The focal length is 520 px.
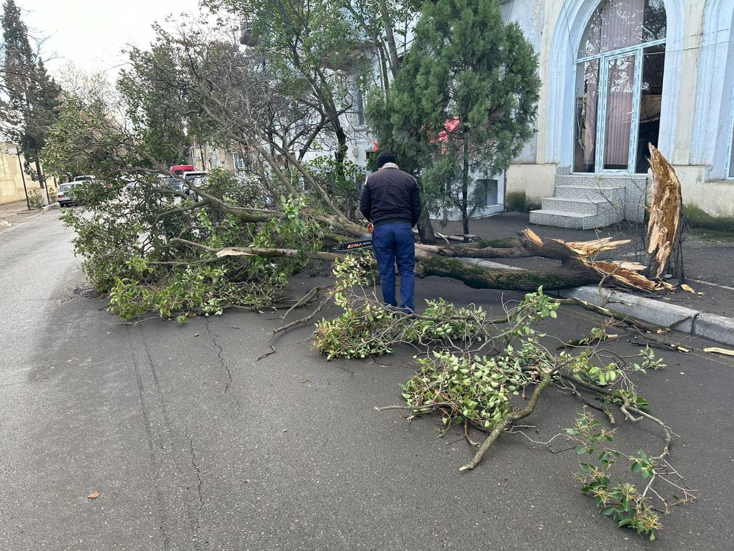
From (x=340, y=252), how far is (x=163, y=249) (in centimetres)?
278

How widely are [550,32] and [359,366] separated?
9.60m

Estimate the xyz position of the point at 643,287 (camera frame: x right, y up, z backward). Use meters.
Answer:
(3.12, -0.13, -5.87)

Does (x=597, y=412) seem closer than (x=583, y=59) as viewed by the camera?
Yes

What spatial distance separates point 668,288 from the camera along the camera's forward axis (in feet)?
19.2

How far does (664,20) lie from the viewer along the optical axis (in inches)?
370

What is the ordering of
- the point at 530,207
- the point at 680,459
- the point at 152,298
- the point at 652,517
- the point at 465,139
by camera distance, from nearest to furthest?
the point at 652,517 < the point at 680,459 < the point at 152,298 < the point at 465,139 < the point at 530,207

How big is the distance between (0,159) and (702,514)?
37.9m

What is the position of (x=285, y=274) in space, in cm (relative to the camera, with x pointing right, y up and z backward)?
(-105, 2, -668)

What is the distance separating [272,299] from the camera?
6699mm

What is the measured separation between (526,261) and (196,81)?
19.2ft

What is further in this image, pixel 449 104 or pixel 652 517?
pixel 449 104

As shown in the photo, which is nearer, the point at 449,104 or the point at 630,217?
the point at 449,104

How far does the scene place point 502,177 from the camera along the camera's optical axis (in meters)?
12.9

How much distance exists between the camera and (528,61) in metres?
7.50

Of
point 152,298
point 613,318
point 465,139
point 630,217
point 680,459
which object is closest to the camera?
point 680,459

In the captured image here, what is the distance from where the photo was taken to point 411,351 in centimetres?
508

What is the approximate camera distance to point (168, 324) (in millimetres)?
6348

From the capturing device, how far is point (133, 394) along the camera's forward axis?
174 inches

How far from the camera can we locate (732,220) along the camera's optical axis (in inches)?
330

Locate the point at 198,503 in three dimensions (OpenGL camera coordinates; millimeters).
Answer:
(-955, -1286, -2936)

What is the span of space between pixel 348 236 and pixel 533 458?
454 centimetres

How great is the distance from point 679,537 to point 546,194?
9.98 metres
